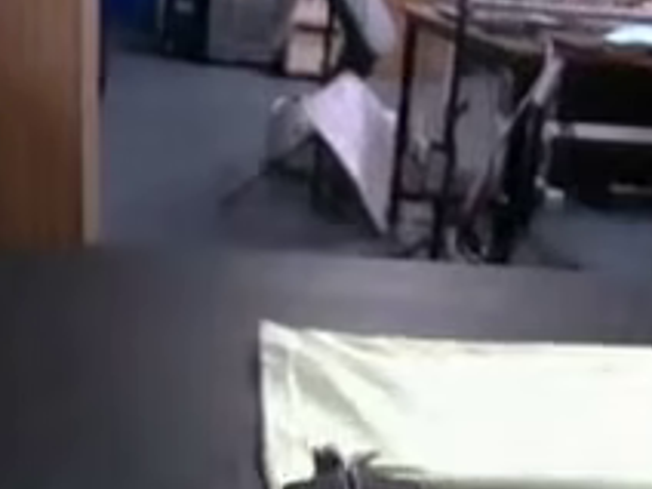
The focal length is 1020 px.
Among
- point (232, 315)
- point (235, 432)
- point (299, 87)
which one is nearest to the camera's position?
point (235, 432)

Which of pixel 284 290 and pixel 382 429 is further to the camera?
pixel 284 290

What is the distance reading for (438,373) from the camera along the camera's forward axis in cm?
53.2

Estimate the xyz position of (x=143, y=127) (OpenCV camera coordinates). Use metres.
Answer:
(-0.857, -0.545, 4.725)

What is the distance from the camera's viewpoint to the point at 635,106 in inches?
165.44

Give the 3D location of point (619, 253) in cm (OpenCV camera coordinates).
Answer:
(99.7, 3.2, 345.9)

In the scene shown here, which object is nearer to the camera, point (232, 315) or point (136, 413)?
point (136, 413)

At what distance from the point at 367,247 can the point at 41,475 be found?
288.5 cm

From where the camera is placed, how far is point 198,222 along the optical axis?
11.166ft

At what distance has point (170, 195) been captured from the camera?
12.158ft

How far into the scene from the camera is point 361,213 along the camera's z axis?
3.608m

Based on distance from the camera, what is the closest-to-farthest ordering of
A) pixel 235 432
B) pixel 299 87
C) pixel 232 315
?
1. pixel 235 432
2. pixel 232 315
3. pixel 299 87

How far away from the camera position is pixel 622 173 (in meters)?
4.253

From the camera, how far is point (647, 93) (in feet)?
13.709

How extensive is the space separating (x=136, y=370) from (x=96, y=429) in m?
0.064

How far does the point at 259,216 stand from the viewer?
3.536 m

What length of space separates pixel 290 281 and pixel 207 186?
10.592 feet

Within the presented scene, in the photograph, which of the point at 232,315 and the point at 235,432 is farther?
the point at 232,315

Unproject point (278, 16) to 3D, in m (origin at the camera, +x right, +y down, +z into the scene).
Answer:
(-0.302, -1.424, 6.359)

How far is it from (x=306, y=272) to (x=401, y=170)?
2.808 metres

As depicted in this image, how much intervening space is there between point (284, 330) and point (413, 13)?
2.643 metres

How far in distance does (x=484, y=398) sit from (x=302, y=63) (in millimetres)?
5989

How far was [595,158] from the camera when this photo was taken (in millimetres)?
4257
